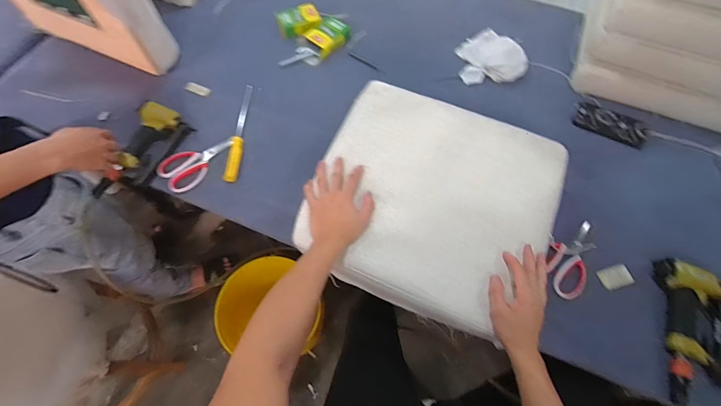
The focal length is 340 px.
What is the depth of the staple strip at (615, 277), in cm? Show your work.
Edges: (600, 282), (629, 272)
Real size ≈ 6.2 cm
Size in pixels = sqrt((629 - 600)^2 + (282 - 272)^2) = 31 px
Depth = focal length * real size / size in pixels = 340 * 6.2 / 31 = 68.0 cm
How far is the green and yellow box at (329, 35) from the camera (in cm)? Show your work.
Edges: (314, 46), (345, 22)
Real size ≈ 11.0 cm
Size in pixels = sqrt((345 - 314)^2 + (46 - 22)^2) = 39 px
Depth = focal length * real size / size in pixels = 340 * 11.0 / 39 = 95.9 cm
